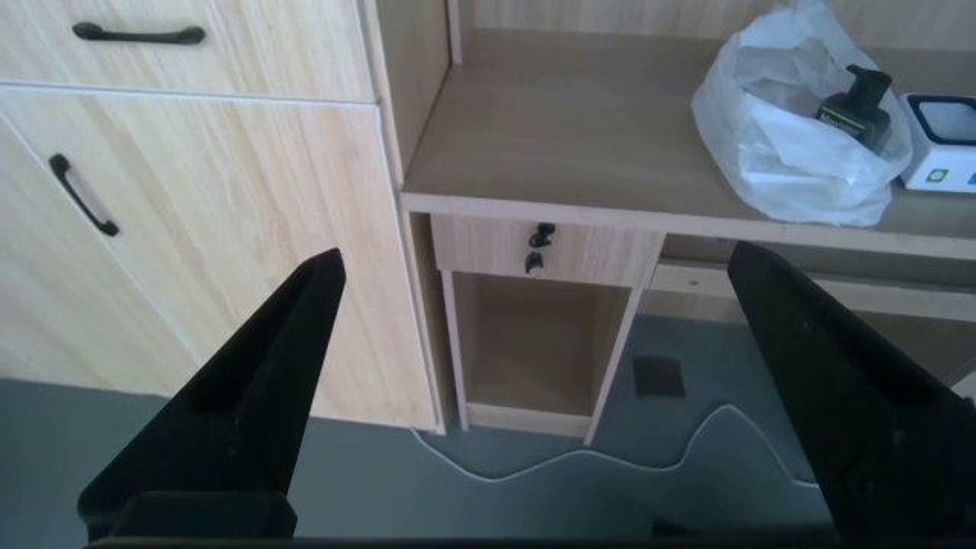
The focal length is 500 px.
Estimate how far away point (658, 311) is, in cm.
127.5
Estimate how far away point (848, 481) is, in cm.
8.6
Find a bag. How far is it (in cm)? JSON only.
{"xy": [776, 122], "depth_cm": 49.8}
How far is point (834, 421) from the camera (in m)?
0.09
